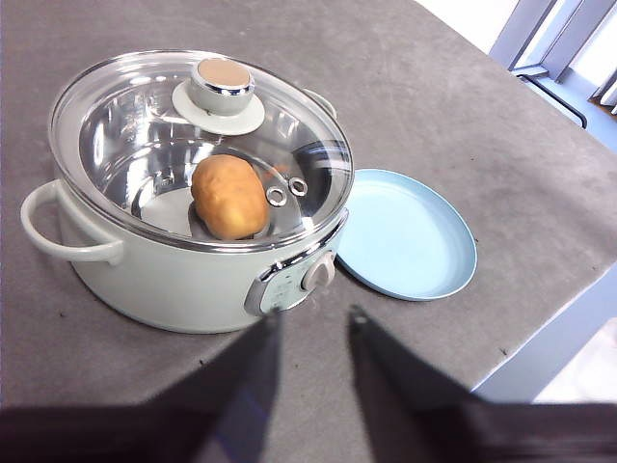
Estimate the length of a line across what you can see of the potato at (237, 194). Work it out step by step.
Actual size ~ 6.3 cm
Endpoints: (193, 206), (263, 188)
Size in the image = sqrt((263 - 193)**2 + (206 - 188)**2) = 72 px
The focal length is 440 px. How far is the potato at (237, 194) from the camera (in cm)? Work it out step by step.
Distance from the camera = focal length * actual size / size in the image = 440 * 6.3 / 72 = 38.5 cm
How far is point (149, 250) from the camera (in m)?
0.291
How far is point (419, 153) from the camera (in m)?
0.682
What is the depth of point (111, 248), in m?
0.290
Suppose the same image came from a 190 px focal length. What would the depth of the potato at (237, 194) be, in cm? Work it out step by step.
Distance from the camera = focal length * actual size / size in the image = 190 * 6.3 / 72 = 16.6 cm
